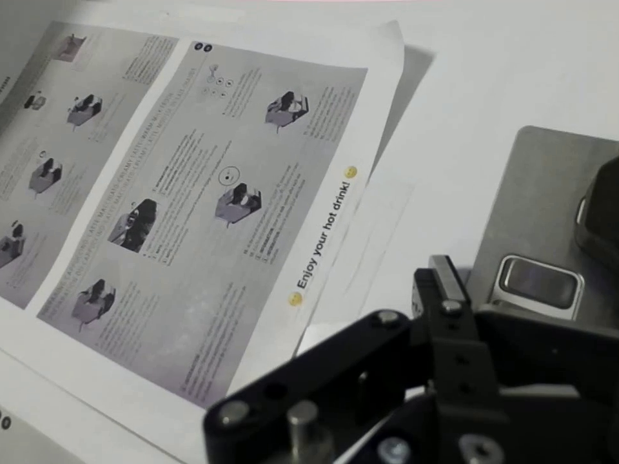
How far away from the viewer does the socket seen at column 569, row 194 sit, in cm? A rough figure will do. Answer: 17 cm.
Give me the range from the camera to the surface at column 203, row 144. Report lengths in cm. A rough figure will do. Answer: 24 cm.
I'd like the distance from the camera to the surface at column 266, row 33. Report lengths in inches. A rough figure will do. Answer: 10 in.
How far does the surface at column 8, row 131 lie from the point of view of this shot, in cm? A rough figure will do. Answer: 30 cm.
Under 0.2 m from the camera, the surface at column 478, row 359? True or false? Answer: True.
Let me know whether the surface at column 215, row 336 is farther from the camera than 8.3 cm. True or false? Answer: True.
